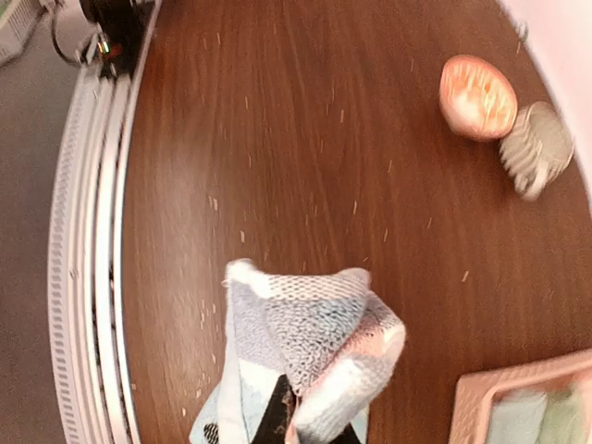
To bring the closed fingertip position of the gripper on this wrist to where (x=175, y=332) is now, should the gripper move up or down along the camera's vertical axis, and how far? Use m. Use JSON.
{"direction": "down", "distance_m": 0.072}

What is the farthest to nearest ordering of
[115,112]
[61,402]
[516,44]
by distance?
[516,44], [115,112], [61,402]

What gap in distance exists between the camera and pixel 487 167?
373 mm

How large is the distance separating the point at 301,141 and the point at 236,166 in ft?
0.28

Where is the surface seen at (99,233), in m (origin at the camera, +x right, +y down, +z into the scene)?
(-0.257, 0.017, 0.345)

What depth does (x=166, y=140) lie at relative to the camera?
0.38 m

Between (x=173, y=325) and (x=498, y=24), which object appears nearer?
(x=173, y=325)

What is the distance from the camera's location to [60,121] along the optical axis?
1.261 ft

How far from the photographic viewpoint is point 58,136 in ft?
1.24

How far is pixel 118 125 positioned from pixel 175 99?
0.09 m

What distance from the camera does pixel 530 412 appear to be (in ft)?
0.80

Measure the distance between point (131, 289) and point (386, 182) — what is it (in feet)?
1.08

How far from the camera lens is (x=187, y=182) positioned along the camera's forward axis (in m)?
0.36

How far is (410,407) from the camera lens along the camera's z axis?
0.30 m

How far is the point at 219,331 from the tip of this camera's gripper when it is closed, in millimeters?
256

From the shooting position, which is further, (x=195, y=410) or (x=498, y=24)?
(x=498, y=24)

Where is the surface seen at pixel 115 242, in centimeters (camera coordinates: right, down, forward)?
(-23.0, 2.8, 34.3)

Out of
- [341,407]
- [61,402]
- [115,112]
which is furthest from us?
[115,112]

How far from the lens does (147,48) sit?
417mm

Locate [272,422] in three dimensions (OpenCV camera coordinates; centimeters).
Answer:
(-0.7, 4.8, 6.4)

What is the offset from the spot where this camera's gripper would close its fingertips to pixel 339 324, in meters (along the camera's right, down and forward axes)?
(0.010, -0.023, -0.002)

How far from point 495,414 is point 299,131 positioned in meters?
0.42

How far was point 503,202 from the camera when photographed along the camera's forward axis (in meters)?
0.36

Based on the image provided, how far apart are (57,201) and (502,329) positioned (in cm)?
62.3

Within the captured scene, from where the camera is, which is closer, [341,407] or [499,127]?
[341,407]

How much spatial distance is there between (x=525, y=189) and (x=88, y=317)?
0.57m

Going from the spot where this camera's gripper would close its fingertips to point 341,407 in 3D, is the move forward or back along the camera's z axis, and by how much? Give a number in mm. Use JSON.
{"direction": "back", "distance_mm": 25}
